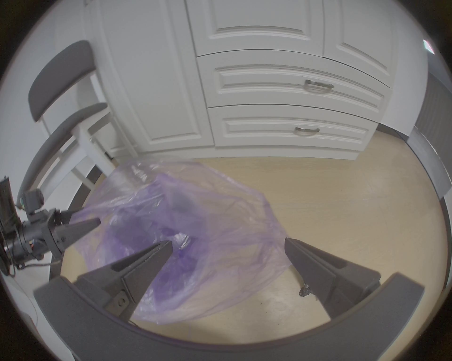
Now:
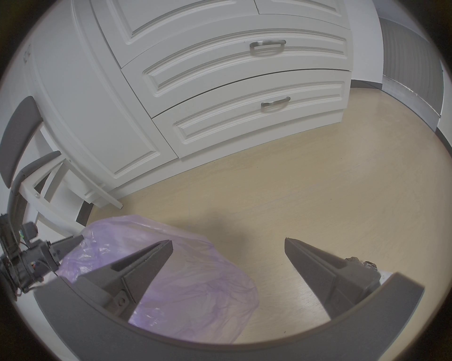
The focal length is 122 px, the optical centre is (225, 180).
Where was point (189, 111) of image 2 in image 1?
[239, 114]
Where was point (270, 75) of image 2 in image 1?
[311, 108]
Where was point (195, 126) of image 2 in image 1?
[239, 126]
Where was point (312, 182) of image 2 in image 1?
[312, 200]
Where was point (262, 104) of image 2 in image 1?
[296, 128]
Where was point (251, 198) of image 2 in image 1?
[264, 196]
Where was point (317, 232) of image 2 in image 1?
[304, 236]
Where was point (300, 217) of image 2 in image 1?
[296, 221]
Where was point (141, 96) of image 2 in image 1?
[205, 87]
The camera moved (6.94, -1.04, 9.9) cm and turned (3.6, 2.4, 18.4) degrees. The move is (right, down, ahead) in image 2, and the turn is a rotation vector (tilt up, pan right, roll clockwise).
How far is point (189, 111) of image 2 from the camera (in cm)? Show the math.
Match in image 1: (239, 114)
Lens distortion: too large to triangulate
Depth ≈ 33.8 cm
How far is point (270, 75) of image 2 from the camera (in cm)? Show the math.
Match in image 1: (311, 108)
Lens distortion: too large to triangulate
Depth ≈ 28.1 cm
